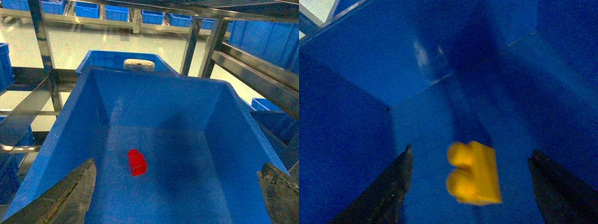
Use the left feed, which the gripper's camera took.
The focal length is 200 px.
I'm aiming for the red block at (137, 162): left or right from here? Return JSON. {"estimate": "left"}
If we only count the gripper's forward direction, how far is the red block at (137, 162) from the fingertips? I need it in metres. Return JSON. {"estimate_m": 0.263}
